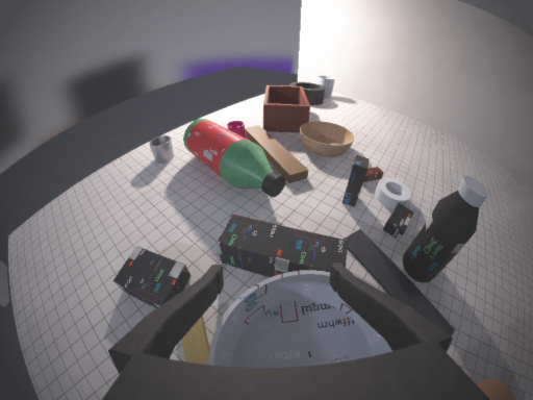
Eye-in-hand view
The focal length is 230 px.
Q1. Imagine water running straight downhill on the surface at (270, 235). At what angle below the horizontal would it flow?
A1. 0 deg

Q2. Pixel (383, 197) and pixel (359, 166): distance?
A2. 79 millimeters

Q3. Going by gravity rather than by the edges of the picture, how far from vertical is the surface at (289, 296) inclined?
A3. 17 deg

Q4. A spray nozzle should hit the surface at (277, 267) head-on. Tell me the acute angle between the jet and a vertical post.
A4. 90 deg

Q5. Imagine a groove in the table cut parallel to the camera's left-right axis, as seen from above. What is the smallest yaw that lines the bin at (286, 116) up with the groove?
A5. 88 deg

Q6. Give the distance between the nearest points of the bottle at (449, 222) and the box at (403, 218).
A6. 17 millimeters

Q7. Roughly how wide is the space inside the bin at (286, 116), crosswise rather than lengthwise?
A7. 82 millimeters

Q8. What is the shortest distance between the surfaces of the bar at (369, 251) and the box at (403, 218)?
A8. 29 millimeters

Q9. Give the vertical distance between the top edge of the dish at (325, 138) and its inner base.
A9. 30 millimeters

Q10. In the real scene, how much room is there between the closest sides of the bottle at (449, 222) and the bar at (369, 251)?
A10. 6 millimeters

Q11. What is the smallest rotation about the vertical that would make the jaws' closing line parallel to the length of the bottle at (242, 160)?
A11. 48 deg

